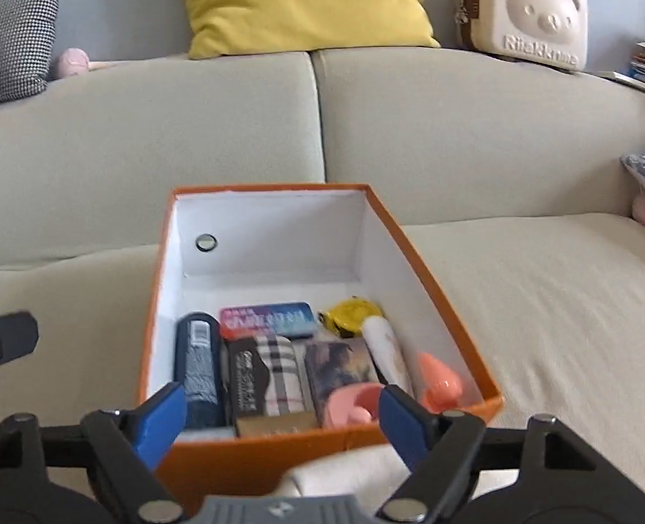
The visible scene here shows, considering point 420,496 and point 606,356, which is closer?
point 420,496

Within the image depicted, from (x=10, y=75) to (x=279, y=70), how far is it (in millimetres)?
454

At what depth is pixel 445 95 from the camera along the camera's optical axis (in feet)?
2.16

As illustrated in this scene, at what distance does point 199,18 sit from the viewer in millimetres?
588

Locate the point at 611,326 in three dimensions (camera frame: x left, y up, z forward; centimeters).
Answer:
(-35.9, -7.0, 41.8)

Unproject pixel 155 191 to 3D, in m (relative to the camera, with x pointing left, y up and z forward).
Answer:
(0.242, 0.107, 0.567)

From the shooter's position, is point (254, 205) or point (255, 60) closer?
point (254, 205)

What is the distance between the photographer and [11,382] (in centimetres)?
33.9

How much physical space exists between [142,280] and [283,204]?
0.22 metres

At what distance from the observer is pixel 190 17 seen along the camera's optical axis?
601mm

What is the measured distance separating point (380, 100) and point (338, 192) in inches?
11.90

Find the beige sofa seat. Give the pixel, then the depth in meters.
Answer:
(569,318), 0.432 meters

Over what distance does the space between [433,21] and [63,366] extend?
2.818 ft

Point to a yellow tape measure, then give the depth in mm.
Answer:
(350, 314), 411 mm

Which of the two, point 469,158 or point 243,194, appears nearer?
point 243,194

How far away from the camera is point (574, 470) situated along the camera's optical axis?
60 mm

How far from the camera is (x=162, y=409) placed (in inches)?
3.91

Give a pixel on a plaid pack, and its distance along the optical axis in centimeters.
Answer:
(272, 379), 34.8 centimeters

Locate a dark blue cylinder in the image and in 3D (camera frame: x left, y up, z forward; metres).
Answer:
(198, 362), at (0.108, -0.087, 0.341)

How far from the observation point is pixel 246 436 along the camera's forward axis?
0.29 meters

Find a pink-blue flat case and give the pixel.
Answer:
(269, 319)

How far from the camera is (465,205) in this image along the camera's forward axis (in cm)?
72.5

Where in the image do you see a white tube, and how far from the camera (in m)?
(388, 357), 0.356 m
